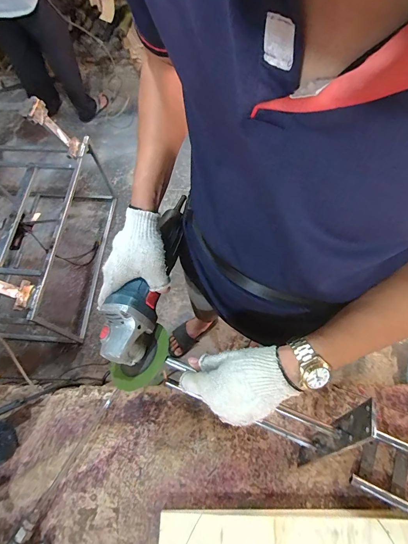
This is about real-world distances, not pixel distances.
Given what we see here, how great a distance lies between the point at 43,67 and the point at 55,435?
66.05 inches

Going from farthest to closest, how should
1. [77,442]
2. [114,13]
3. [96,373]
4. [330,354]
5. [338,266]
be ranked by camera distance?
[114,13] > [96,373] > [77,442] > [330,354] > [338,266]

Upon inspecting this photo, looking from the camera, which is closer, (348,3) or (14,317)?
(348,3)

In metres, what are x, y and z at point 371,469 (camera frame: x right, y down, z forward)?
(0.265, 0.312, 0.475)

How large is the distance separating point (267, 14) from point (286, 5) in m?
0.012

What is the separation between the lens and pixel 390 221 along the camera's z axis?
232 millimetres

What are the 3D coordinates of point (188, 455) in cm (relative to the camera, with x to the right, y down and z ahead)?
(-2.5, 29.9, 49.2)

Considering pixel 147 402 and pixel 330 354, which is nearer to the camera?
pixel 330 354

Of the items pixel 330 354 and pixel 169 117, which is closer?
pixel 330 354

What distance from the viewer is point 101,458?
0.491m

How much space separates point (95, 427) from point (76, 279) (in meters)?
0.997

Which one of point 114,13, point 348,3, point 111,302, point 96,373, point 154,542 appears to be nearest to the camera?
point 348,3

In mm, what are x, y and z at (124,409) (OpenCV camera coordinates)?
(-138, 237, 520)

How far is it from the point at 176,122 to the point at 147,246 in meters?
0.179

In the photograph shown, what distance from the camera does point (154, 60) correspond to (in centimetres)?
39.1

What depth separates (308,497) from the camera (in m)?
0.464

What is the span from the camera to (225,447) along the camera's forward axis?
49.5 centimetres

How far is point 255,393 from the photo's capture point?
1.105ft

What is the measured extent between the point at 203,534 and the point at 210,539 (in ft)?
0.037

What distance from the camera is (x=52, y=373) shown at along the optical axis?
1.226 metres

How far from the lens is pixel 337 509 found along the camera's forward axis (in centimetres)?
44.4

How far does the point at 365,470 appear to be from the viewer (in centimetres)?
47.4

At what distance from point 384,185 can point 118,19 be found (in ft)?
6.562
